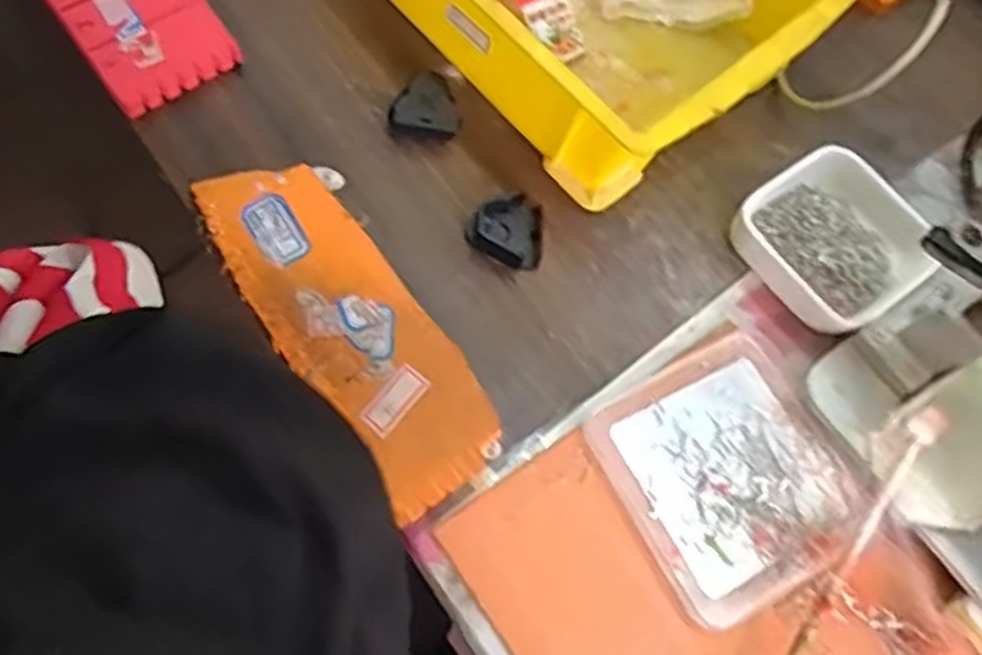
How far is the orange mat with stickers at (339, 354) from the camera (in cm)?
41.2
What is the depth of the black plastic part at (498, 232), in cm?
43.7
